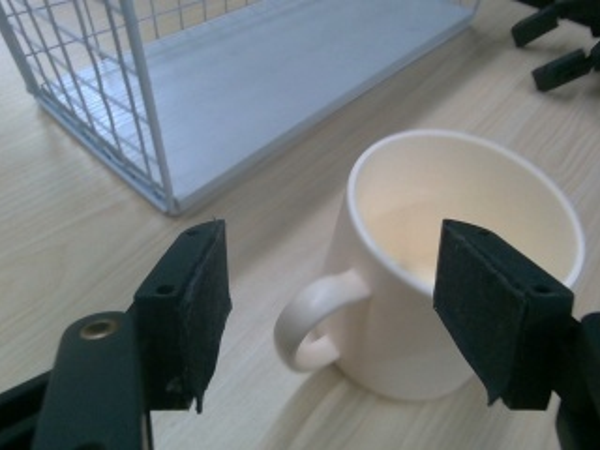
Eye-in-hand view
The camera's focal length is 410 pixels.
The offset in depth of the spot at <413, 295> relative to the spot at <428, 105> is -21.7 cm.
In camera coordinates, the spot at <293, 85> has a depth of 31.3 cm.
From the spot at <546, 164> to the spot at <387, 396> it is 22.9 cm.
